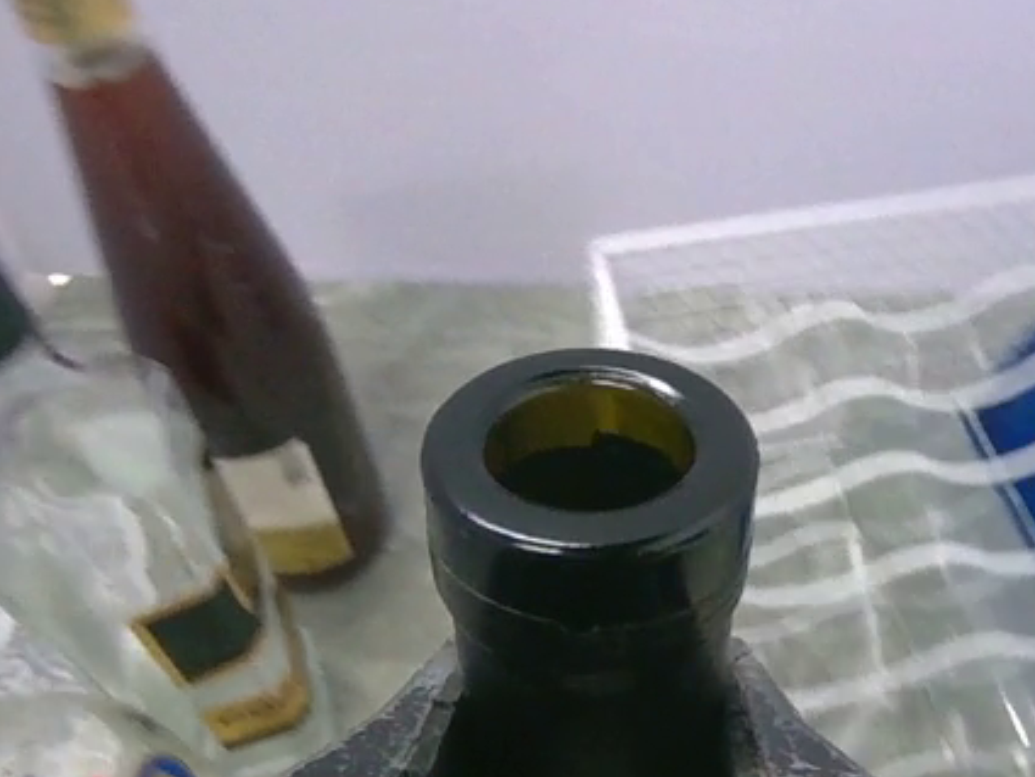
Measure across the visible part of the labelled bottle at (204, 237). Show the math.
Physical size: about 5.6 cm
Edge pixels: (113, 291), (255, 207)
Size in the image = sqrt((255 - 113)^2 + (291 - 207)^2) = 165 px
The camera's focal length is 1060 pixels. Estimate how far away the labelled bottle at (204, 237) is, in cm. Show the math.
Distance from the camera = focal length * physical size / size in the image = 1060 * 5.6 / 165 = 36.0 cm
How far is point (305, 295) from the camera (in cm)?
40.5
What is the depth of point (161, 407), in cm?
32.0
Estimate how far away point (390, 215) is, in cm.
59.9
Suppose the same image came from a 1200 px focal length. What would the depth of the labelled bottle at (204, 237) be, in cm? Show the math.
Distance from the camera = focal length * physical size / size in the image = 1200 * 5.6 / 165 = 40.7 cm
